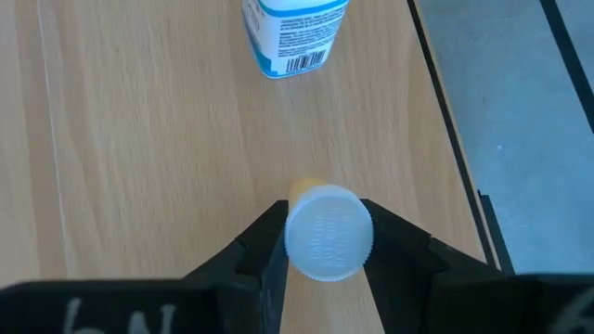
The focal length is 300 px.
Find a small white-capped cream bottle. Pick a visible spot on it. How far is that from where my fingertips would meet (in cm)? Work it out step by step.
Where the fingertips would meet: pixel (325, 217), depth ≈ 10.9 cm
Small white-capped cream bottle: pixel (327, 233), depth ≈ 8.0 cm
Forward = object depth - fingertip depth = 8.0 - 10.9 = -2.9 cm
Right of the fingertips ≈ -0.2 cm
Down from the fingertips ≈ -0.1 cm
Distance = √(forward² + right² + down²) = √((-2.9)² + (-0.2)² + (-0.1)²) = 2.9 cm
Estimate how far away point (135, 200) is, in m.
0.135
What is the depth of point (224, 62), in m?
0.148
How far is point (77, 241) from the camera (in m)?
0.130
